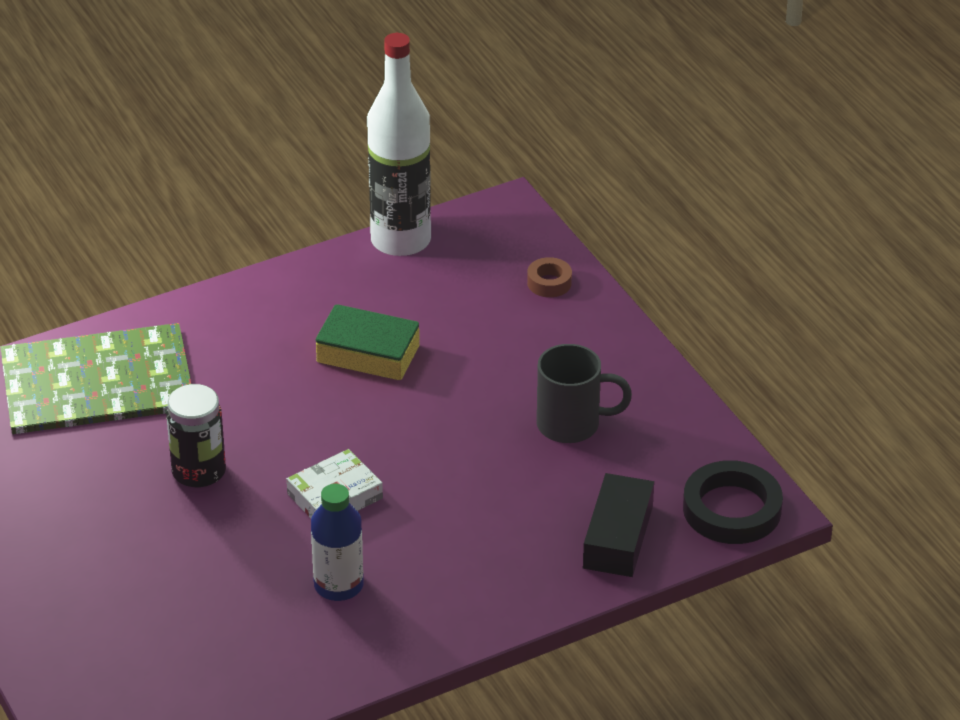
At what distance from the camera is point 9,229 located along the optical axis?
4714mm

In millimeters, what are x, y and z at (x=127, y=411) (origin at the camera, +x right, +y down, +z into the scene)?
(-413, 60, 3337)

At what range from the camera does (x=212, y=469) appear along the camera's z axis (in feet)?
10.624

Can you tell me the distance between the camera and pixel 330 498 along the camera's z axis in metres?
3.046

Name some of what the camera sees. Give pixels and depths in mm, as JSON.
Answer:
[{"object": "box", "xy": [335, 472], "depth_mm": 3238}]

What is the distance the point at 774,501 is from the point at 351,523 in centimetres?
49.1

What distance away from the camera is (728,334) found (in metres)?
4.520

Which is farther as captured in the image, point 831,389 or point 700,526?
point 831,389

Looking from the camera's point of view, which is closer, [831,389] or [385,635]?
[385,635]

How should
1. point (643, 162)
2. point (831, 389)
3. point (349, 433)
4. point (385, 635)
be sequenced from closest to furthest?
1. point (385, 635)
2. point (349, 433)
3. point (831, 389)
4. point (643, 162)

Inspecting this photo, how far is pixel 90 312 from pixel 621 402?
58.21 inches

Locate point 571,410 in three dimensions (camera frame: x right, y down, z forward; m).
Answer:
(0.105, 0.058, 3.280)

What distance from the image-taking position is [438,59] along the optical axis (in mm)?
5083

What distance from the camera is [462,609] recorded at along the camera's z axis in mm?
3113

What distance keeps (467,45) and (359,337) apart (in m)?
1.805

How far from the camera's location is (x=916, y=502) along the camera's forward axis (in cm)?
423.3

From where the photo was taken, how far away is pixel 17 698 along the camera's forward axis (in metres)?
3.013

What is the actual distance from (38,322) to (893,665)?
147.6cm
